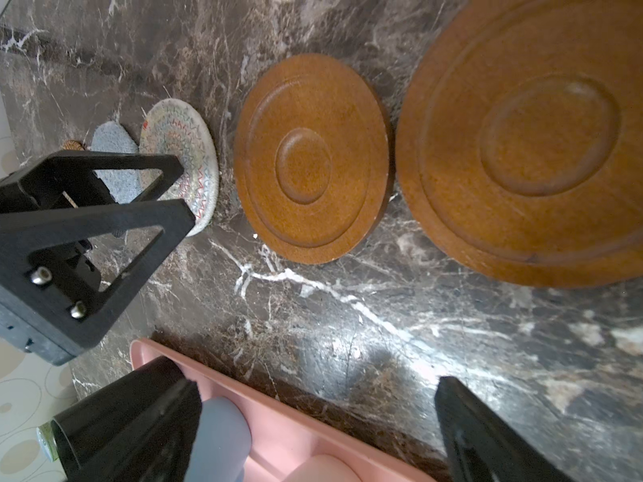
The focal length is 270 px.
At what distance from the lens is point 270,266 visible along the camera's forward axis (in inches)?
7.87

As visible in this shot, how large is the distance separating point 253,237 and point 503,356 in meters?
0.165

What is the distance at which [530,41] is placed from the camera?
9.7 centimetres

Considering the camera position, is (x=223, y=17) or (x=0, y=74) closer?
(x=223, y=17)

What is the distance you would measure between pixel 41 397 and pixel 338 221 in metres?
0.825

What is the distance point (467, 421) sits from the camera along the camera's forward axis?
0.077m

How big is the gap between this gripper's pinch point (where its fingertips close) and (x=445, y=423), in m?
0.043

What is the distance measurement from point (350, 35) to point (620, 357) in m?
0.177

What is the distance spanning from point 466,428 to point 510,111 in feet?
0.345

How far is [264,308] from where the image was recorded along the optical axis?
0.212 meters

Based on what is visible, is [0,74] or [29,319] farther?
[0,74]

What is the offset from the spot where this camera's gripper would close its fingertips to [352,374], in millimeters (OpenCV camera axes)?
(23, 32, 84)

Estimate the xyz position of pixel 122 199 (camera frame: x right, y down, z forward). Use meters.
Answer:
(-0.213, -0.042, 0.287)

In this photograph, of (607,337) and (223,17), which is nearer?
(607,337)

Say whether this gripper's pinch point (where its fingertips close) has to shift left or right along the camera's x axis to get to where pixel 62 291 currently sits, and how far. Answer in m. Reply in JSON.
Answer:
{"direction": "left", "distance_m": 0.113}

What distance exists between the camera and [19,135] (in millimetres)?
457

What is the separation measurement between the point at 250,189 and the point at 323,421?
16.6cm

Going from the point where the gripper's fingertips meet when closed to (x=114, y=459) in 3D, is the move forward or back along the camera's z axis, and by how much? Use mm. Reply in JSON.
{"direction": "back", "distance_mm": 34}

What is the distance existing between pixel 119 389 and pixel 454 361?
30.5cm

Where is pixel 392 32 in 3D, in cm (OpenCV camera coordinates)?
(3.4, -9.3, 12.8)

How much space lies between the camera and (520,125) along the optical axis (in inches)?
4.10

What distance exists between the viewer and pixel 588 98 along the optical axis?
9.3cm

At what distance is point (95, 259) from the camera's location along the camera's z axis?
37.9 cm

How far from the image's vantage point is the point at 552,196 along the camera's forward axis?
0.103 meters

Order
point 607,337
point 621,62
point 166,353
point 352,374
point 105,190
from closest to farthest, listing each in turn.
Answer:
point 621,62
point 607,337
point 352,374
point 105,190
point 166,353

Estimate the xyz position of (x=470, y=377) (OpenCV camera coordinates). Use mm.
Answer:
(76, 65, 140)

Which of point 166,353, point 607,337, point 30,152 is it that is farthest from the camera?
point 30,152
